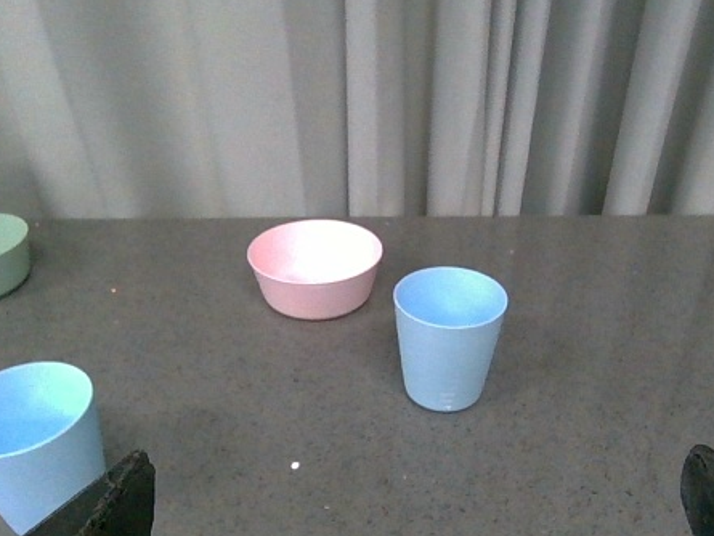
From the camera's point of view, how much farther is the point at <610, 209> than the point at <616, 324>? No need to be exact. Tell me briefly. Relative to the point at <616, 324>, the point at <610, 209> is further back by 22cm.
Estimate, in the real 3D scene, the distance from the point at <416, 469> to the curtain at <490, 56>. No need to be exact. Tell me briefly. The direct distance between the point at <416, 469> and the curtain at <490, 56> works out to 42cm.
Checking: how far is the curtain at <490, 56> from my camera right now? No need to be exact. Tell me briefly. The camera sees the curtain at <490, 56> at a depth of 64cm.
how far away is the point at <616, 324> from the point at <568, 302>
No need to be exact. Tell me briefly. From the point at <568, 302> to the point at <616, 324> it is 5cm.
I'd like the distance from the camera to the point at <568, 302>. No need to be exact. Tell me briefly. From where the picture was taken, the point at <568, 302> is about 58cm away.
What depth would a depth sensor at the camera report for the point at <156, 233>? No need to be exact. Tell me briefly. The point at <156, 233> has a depth from the camera of 71cm.
